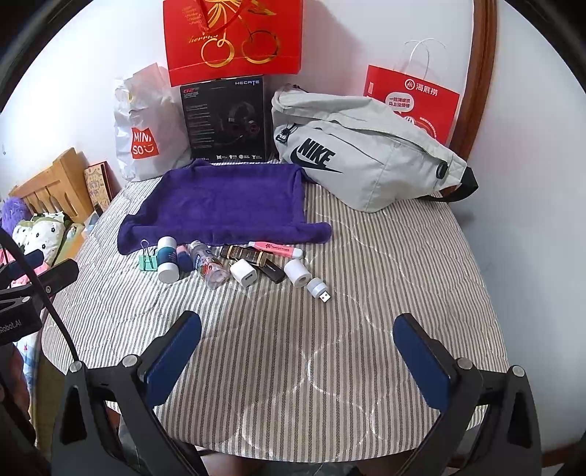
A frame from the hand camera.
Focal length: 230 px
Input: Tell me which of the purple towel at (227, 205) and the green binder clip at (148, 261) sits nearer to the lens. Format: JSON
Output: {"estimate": "green binder clip"}
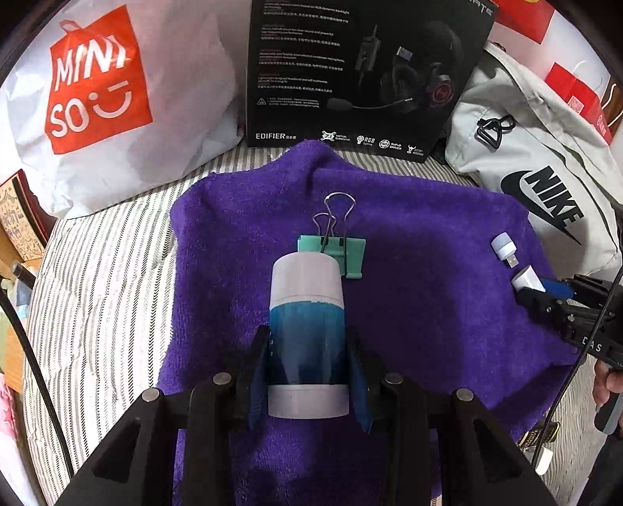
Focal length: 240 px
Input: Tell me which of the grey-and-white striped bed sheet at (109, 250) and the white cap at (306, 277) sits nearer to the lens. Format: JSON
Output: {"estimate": "white cap"}
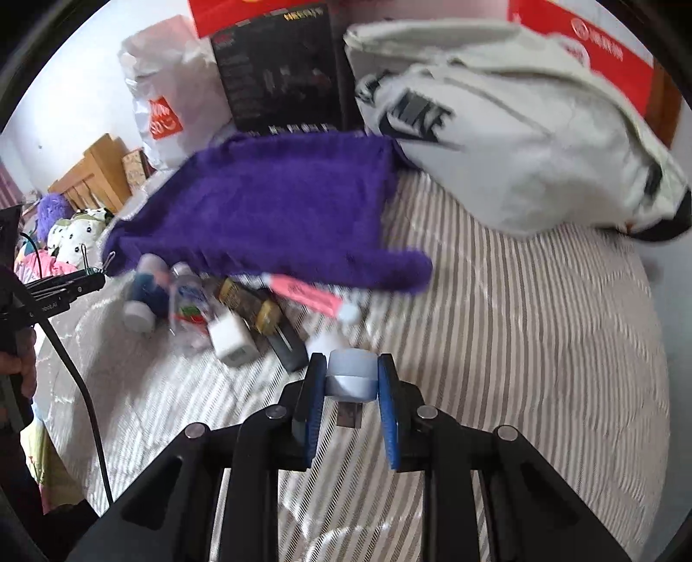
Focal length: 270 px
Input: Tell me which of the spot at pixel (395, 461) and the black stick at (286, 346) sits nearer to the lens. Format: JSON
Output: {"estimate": "spot at pixel (395, 461)"}
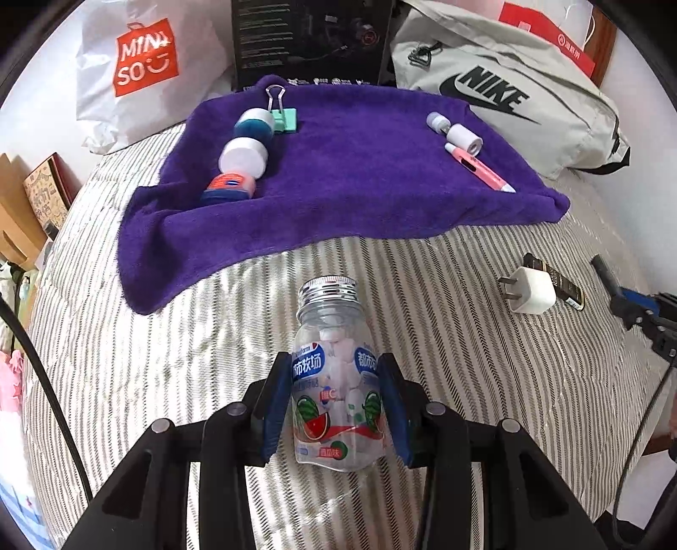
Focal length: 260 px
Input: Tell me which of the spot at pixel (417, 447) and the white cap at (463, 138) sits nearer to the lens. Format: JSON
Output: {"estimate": "spot at pixel (417, 447)"}
